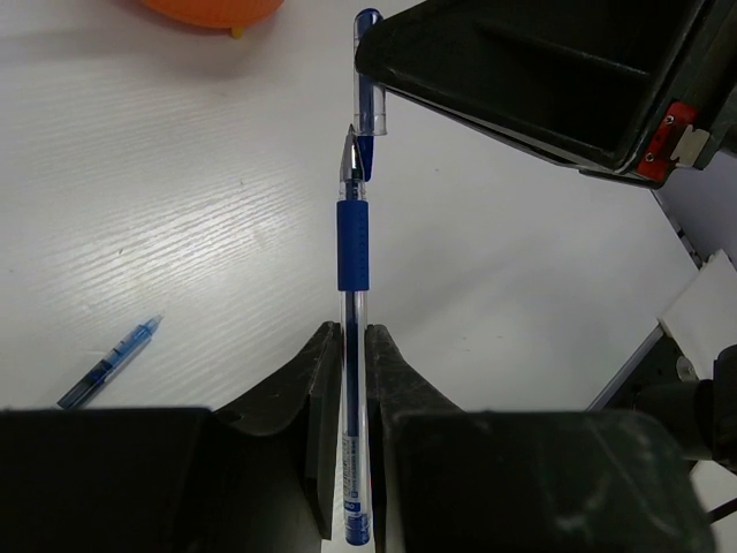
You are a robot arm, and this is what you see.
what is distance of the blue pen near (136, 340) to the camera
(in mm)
It's roughly 237mm from the lens.

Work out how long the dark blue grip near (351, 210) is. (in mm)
I'd put the dark blue grip near (351, 210) at 28mm.

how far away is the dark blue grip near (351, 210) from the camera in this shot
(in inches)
Depth: 5.6in.

